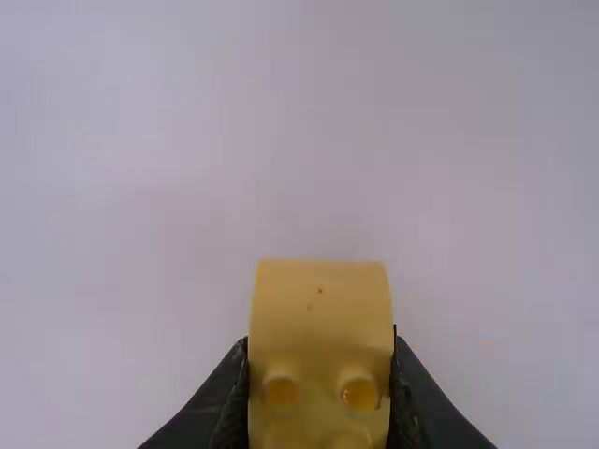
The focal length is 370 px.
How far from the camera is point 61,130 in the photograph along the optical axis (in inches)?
8.03

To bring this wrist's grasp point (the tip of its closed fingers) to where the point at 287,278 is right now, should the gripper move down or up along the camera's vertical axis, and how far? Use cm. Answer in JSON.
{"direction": "up", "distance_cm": 2.2}

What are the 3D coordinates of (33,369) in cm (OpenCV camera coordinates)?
(-15.2, 7.9, 20.0)

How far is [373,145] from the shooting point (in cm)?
18.5

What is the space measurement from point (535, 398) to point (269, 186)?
16.6 centimetres

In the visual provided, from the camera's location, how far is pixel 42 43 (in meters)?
0.208

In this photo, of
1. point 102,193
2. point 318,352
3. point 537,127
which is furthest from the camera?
point 102,193

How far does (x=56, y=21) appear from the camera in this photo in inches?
8.16

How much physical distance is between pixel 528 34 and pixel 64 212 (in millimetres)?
262

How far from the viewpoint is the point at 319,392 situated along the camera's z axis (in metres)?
0.079

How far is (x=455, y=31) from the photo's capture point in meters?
0.184

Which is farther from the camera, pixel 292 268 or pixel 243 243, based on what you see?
pixel 243 243

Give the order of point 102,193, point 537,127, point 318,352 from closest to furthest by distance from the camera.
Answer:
point 318,352, point 537,127, point 102,193

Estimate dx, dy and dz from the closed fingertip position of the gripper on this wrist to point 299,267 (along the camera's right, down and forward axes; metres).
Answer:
(-0.002, -0.024, 0.000)

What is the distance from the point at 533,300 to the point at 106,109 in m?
0.244

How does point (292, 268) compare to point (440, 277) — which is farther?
point (440, 277)

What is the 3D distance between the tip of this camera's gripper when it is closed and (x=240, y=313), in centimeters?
10.1

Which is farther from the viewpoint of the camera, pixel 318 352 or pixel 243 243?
pixel 243 243

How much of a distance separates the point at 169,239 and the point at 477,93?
0.575 feet

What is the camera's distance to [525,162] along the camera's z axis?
6.98 inches

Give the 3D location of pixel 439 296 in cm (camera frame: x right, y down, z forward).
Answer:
(6.5, 3.4, 17.9)

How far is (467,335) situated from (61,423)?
0.220 meters

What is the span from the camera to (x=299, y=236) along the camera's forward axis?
0.187 m

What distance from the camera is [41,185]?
0.669 ft

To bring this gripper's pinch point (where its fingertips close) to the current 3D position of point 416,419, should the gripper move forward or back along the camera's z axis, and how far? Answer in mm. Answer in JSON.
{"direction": "back", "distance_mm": 35}

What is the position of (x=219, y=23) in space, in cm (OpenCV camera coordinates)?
(-4.8, -11.1, 19.7)
